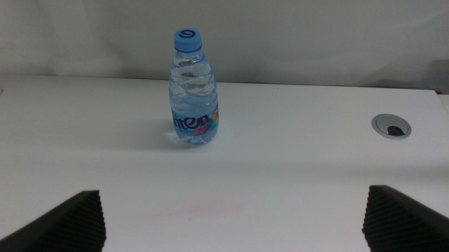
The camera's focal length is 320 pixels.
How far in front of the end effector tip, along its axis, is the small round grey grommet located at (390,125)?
36.0 cm
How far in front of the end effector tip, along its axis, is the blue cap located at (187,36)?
27.6 cm
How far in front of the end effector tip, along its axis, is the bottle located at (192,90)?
29.2 cm
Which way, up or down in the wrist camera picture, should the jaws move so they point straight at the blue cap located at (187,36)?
Up
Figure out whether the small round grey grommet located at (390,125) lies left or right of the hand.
Right
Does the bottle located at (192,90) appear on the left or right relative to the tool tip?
Left
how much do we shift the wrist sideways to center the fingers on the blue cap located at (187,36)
Left 4.9 cm
